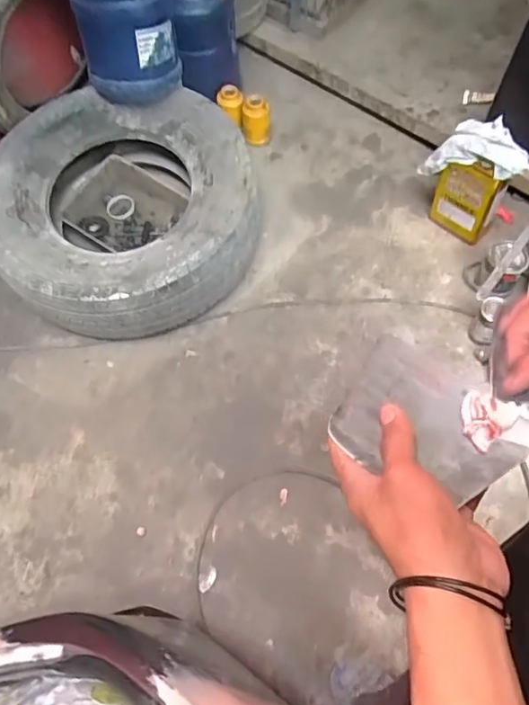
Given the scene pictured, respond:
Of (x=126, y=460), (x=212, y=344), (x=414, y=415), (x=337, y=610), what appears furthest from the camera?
(x=212, y=344)

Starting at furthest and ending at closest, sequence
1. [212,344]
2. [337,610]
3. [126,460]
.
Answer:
1. [212,344]
2. [126,460]
3. [337,610]

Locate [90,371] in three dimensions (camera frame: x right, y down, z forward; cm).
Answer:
(-45.5, 5.1, 147.0)

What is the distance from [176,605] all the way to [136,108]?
3.915 feet

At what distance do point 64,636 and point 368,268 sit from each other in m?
1.19

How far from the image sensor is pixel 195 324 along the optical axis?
1498 millimetres

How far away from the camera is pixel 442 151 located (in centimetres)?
136.5

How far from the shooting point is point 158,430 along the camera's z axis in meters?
1.43

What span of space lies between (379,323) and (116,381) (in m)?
0.71

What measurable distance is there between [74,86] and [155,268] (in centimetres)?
53.7

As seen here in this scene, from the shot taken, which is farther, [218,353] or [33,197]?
[218,353]

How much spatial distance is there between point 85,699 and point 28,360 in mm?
1092

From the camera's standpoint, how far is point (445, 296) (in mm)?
1518

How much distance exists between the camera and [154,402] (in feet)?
4.78

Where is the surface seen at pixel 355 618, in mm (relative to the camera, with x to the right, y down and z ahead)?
(197, 578, 1210)

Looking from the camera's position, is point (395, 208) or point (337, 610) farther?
point (395, 208)

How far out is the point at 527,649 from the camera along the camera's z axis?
31.4cm

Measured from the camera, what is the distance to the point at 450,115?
62.42 inches

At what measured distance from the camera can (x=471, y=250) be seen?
5.055 feet

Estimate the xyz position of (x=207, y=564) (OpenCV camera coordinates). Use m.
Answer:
(-0.130, 0.479, 1.264)

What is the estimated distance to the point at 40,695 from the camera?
54.2 cm

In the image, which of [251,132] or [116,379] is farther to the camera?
[251,132]

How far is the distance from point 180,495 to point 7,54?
110.1cm
